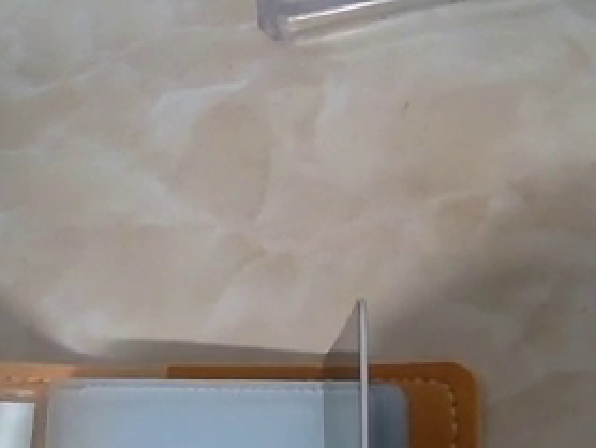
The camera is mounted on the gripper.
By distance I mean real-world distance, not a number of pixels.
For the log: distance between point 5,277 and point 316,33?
3.3 inches

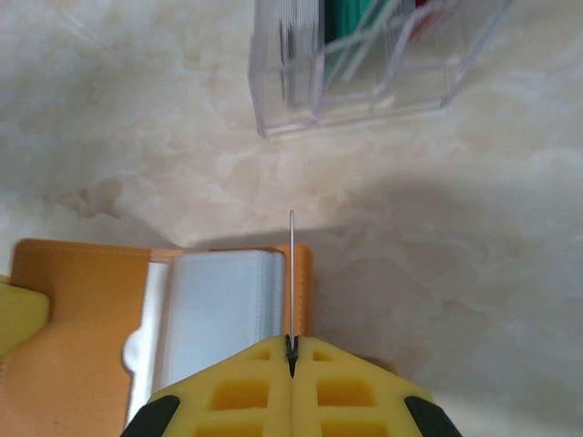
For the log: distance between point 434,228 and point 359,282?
1.6 inches

